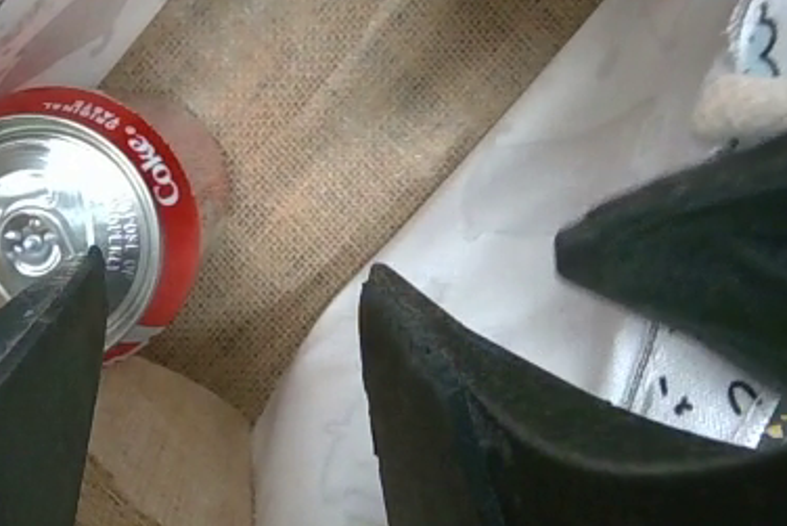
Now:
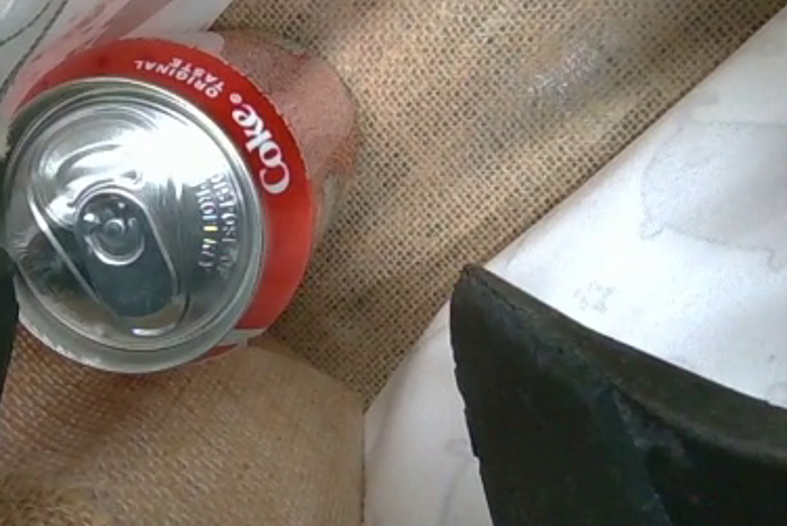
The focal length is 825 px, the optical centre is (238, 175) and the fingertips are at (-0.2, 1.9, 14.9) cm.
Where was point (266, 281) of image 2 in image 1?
[164, 283]
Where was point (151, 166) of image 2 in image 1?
[62, 187]
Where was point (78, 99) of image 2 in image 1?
out of view
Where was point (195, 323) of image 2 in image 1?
[108, 320]
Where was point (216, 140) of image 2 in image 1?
[116, 162]
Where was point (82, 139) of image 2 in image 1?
[0, 169]
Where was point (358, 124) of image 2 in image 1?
[228, 172]
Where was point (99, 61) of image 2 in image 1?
[10, 105]
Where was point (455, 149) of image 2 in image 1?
[311, 188]
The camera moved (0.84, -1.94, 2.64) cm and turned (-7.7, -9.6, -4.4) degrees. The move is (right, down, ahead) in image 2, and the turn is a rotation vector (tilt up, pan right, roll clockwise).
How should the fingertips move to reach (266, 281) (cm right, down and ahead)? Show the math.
Same point in image 1: (164, 283)
Lens distortion: small
With the camera's turn undone = (164, 283) rotated by (7.7, 9.6, 4.4) degrees = (299, 171)
Disparity in y = 171 - 281 = -110 px
Pixels from centre = 171 - 175 = -4 px
Depth = (focal length * move down - pixels from centre * move ahead) / disparity = (825 * (-1.94) - (-4) * 2.64) / (-110) = (-1600.5 - (-10.56)) / (-110) = -1589.94 / (-110) = 14.5 cm
Right of the camera = (x - centre x) * depth / focal length = (266 - 238) * 14.5 / 825 = 0.5 cm
Down from the camera = (y - centre y) * depth / focal length = (281 - 175) * 14.5 / 825 = 1.9 cm
From the fingertips = (right, down, depth) - fingertips = (0.5, 1.9, 14.5) - (-0.2, 1.9, 14.9) = (0.7, 0.0, -0.4) cm
Between the fingers? yes
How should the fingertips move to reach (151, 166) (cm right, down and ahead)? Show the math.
Same point in image 1: (62, 187)
Lens distortion: small
With the camera's turn undone = (62, 187) rotated by (7.7, 9.6, 4.4) degrees = (206, 68)
Disparity in y = 68 - 166 = -98 px
Pixels from centre = 68 - 175 = -107 px
Depth = (focal length * move down - pixels from centre * move ahead) / disparity = (825 * (-1.94) - (-107) * 2.64) / (-98) = (-1600.5 - (-282.48)) / (-98) = -1318.02 / (-98) = 13.4 cm
Right of the camera = (x - centre x) * depth / focal length = (151 - 238) * 13.4 / 825 = -1.4 cm
Down from the camera = (y - centre y) * depth / focal length = (166 - 175) * 13.4 / 825 = -0.1 cm
From the fingertips = (right, down, depth) - fingertips = (-1.4, -0.1, 13.4) - (-0.2, 1.9, 14.9) = (-1.2, -2.0, -1.5) cm
Between the fingers? no
